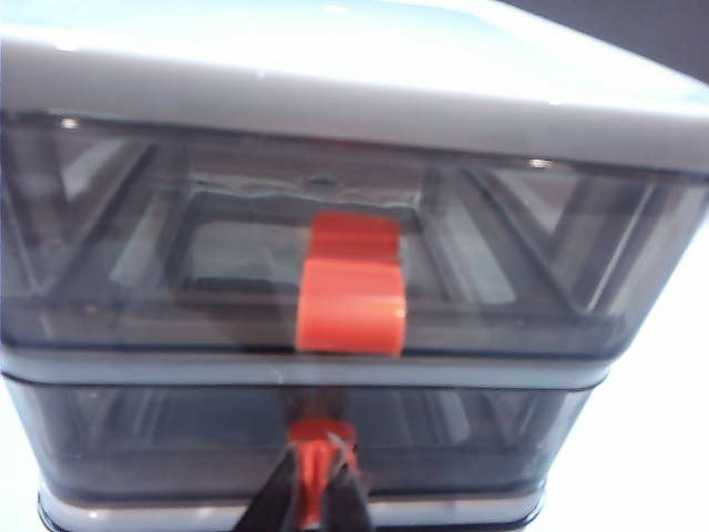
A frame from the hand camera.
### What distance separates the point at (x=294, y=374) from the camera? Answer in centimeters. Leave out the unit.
10

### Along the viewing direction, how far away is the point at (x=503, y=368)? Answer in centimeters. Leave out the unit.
11

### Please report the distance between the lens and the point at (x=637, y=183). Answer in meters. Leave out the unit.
0.09

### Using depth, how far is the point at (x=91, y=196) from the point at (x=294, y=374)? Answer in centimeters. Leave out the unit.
5

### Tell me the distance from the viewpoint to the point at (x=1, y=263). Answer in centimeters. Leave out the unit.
9

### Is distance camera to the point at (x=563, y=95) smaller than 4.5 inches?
yes

